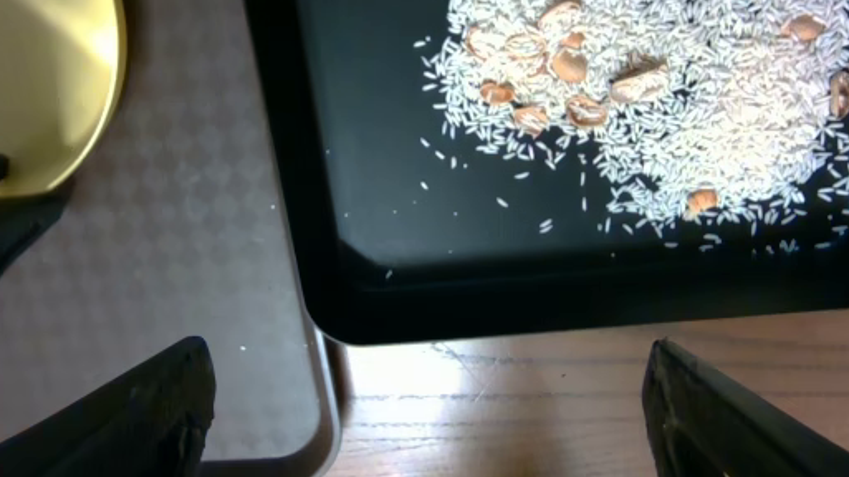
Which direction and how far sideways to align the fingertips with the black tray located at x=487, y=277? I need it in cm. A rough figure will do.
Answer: Right by 3cm.
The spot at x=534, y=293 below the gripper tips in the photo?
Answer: No.
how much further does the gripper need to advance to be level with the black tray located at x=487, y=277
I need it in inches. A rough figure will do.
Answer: 6in.
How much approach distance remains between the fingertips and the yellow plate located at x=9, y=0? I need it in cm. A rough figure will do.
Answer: 20cm.
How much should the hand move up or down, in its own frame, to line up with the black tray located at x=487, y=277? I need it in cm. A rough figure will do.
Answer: Down by 8cm.
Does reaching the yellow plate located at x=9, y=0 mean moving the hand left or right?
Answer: Left.
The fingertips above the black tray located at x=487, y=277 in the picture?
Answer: No.
